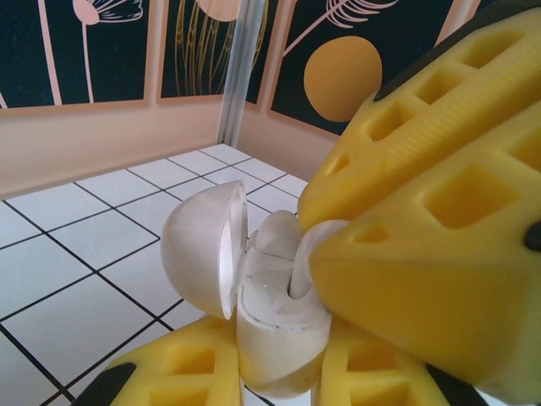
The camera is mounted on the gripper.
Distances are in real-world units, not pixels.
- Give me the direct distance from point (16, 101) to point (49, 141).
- About 76 millimetres
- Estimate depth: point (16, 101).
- About 459 millimetres
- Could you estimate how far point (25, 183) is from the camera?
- About 516 millimetres
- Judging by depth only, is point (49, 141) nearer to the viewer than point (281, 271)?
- No
